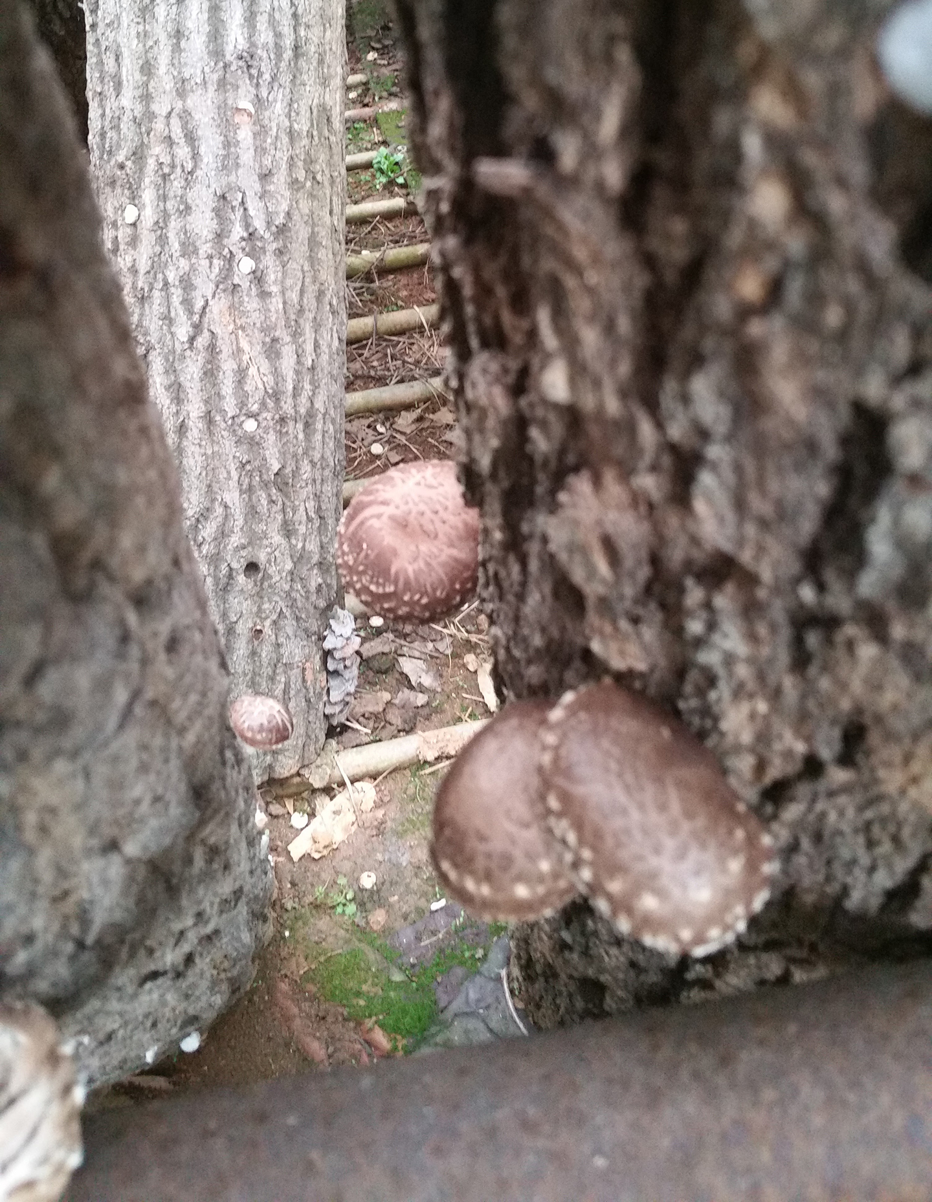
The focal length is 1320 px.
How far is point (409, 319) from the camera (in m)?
1.228
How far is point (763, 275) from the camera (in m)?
0.408
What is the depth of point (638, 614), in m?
0.482
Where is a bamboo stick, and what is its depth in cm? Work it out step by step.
Pixel: (391, 753)
Edges: (309, 775), (487, 722)
Apparent span = sqrt((487 - 309)^2 + (775 - 722)^2) = 186 px
True span: about 12.6 cm
Distance from the camera = focal length * true span / apparent span = 1320 * 12.6 / 186 = 89.4 cm
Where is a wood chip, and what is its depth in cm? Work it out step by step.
Pixel: (332, 822)
Edges: (294, 860), (373, 785)
Apparent span = sqrt((373 - 294)^2 + (860 - 785)^2) = 109 px
True span: about 7.1 cm
Distance from the camera = focal length * true span / apparent span = 1320 * 7.1 / 109 = 86.0 cm
